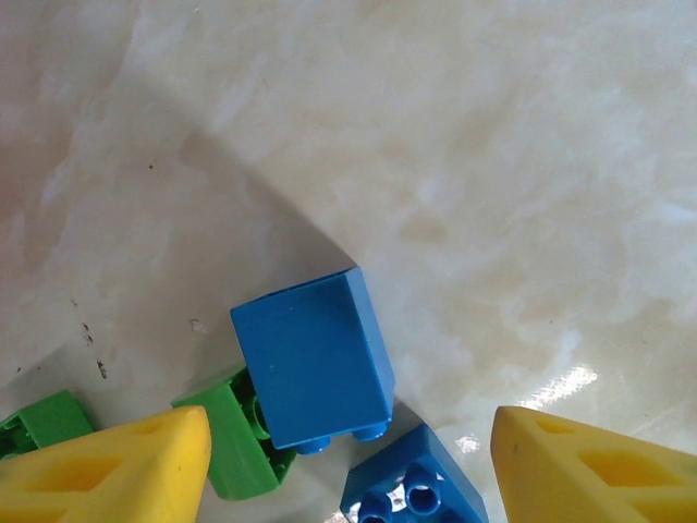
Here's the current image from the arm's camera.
**Question:** To carry the small green brick at column 247, row 469 over to the blue lego at column 412, row 482, should the arm head toward the right side of the frame?
**Answer:** yes

**Question:** For someone standing across from the camera and looking straight back at it, is the blue lego at column 412, row 482 to the right or left of the small green brick at column 247, row 469?
**Answer:** left

**Question:** In a Cartesian frame with y pointing up over the image, would subtracting the y of the small green brick at column 247, row 469 from the y of the studs-up blue square brick at column 310, row 338 give a positive or negative number?
**Answer:** positive

**Question:** If y increases upward from the bottom of the image, is the y of the studs-up blue square brick at column 310, row 338 minus the y of the blue lego at column 412, row 482 negative or positive?
**Answer:** positive

